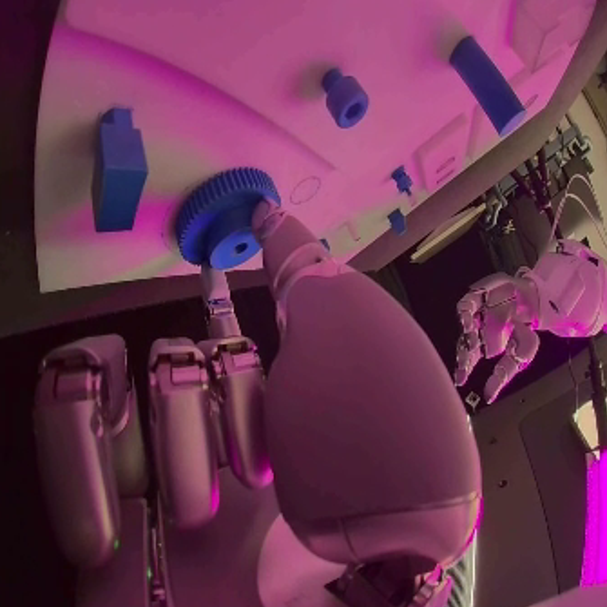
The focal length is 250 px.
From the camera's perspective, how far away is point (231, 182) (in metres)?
0.11

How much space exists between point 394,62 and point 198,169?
91mm

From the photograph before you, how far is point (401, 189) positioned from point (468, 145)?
0.10 meters

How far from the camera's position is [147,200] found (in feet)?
0.30

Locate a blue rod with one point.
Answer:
(486, 82)

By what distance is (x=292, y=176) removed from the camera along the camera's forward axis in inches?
5.44

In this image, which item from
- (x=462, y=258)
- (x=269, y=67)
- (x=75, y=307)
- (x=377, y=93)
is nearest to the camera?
(x=269, y=67)

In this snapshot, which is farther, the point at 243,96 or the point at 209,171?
the point at 209,171

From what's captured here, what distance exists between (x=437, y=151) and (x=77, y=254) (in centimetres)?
26.2

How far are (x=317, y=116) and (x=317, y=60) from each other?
2.4 cm

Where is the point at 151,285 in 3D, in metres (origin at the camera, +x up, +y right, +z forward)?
(0.012, -0.111, 0.157)

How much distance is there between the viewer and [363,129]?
11.3 centimetres

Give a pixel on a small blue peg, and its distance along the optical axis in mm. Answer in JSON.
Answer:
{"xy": [345, 96], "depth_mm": 70}

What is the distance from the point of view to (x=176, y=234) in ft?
0.39

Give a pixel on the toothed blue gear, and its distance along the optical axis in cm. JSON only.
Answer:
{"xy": [225, 218], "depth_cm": 11.3}

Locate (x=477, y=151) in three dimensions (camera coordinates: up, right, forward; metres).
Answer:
(0.148, 0.213, 0.237)

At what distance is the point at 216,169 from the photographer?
102 mm

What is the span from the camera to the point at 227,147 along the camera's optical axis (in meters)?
0.10

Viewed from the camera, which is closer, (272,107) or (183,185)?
(272,107)

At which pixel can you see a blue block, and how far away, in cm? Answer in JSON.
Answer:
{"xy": [118, 173], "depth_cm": 4.9}

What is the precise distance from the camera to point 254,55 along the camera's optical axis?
0.182 feet
